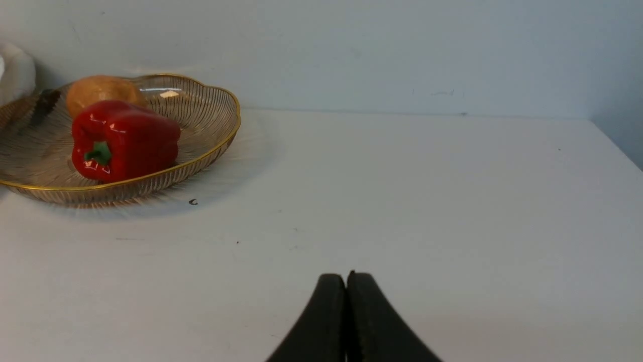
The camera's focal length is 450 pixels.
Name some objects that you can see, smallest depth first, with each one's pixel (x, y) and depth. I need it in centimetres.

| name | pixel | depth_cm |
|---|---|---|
| red bell pepper | [114, 141] | 36.3 |
| orange-brown round vegetable | [85, 92] | 44.9 |
| gold wire basket | [36, 141] | 45.0 |
| white round object | [17, 70] | 47.2 |

